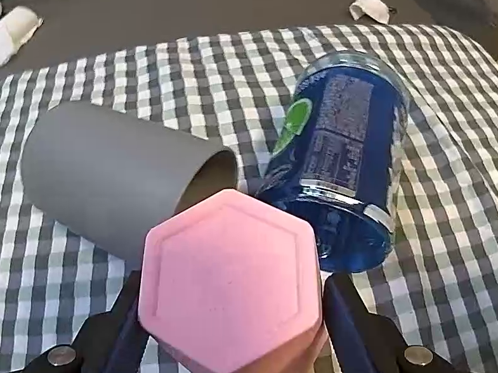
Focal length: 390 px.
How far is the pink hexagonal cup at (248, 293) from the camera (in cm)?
10.0
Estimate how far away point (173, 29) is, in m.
0.709
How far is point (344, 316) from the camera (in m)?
0.092
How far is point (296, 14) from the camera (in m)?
0.727
